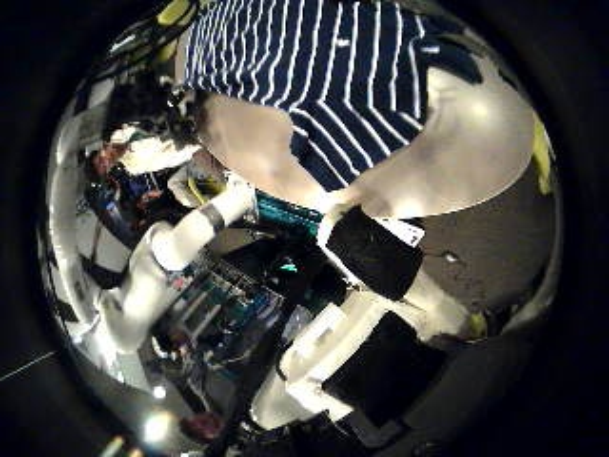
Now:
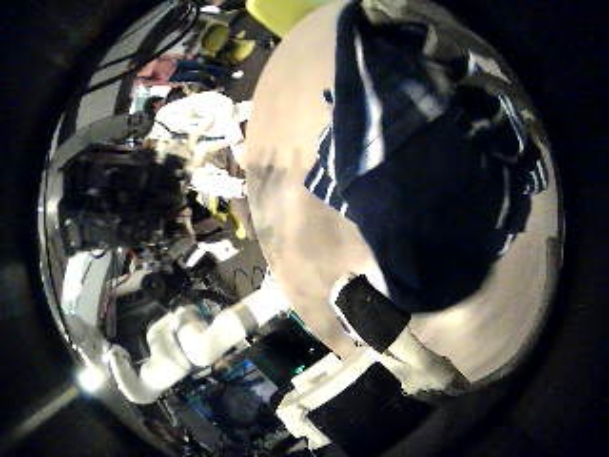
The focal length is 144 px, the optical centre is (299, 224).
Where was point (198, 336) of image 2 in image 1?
[166, 234]
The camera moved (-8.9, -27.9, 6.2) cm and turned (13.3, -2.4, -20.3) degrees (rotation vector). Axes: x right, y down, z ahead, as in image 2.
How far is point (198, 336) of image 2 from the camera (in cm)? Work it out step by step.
Match in image 1: (166, 234)
Lens distortion: too large to triangulate
Estimated depth ≈ 22.7 cm
